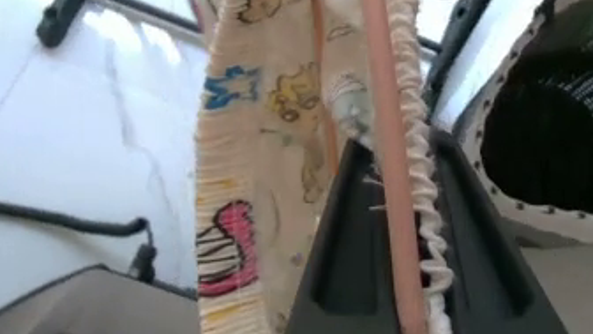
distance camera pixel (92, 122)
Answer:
about 137.8 cm
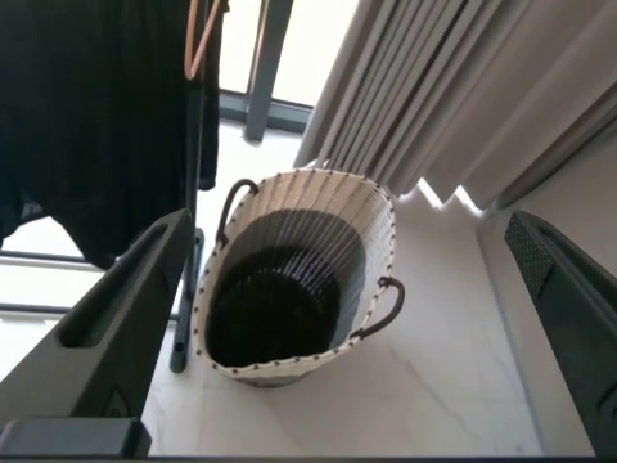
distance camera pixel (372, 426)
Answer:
about 138.7 cm
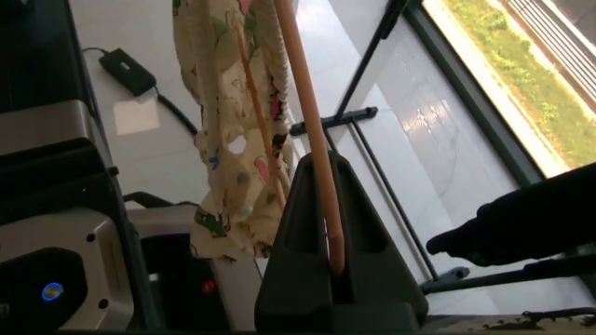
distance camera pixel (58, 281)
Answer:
about 26.0 cm
